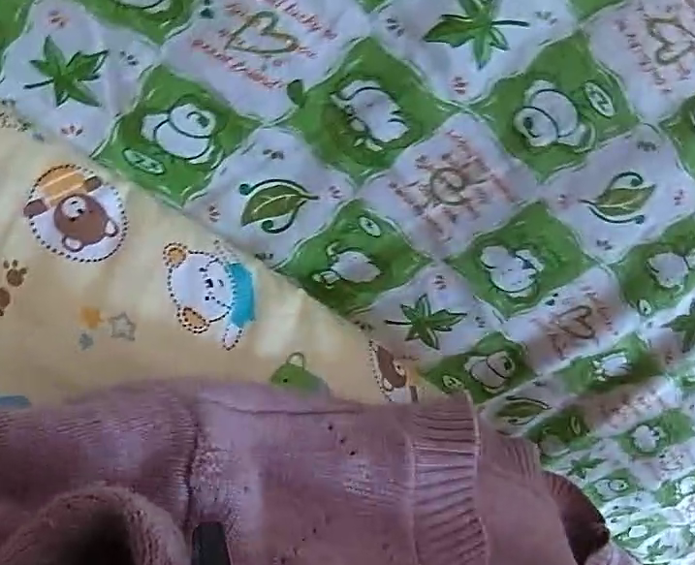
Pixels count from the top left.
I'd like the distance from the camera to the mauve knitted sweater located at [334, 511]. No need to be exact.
180 mm
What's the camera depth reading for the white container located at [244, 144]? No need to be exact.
White container not found
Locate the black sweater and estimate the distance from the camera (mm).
Not visible
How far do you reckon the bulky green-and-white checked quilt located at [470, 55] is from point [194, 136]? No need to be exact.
102 mm
